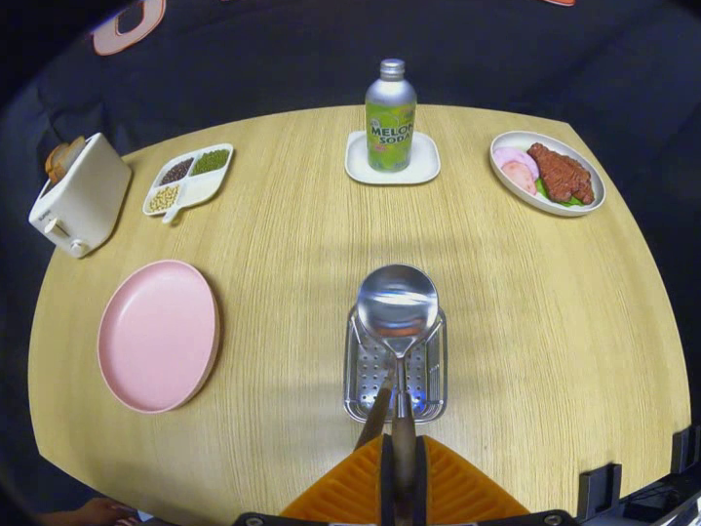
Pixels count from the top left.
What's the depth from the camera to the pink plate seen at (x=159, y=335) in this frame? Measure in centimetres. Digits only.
34.5
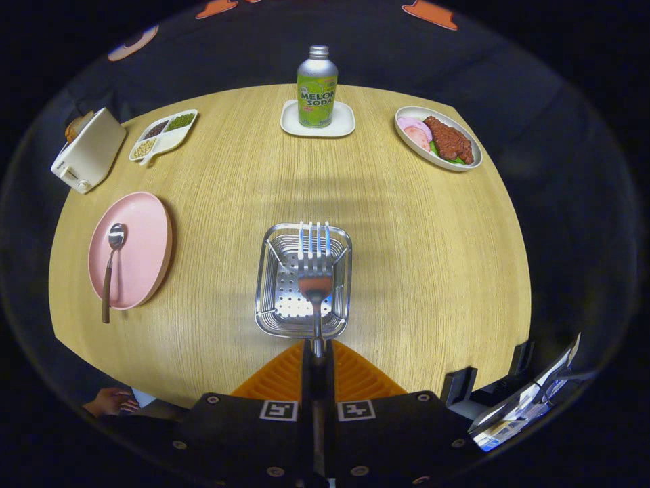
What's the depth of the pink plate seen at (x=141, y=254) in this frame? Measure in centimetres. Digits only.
25.5
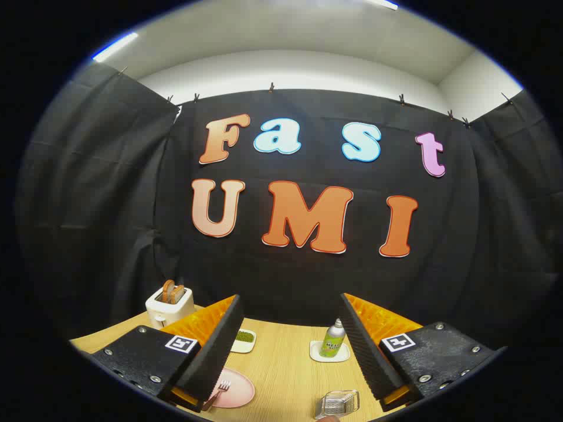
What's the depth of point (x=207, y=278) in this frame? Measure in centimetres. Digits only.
85.1
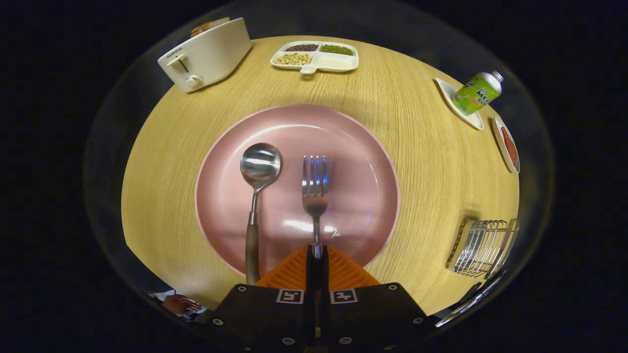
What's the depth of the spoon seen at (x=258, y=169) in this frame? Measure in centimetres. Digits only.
16.0
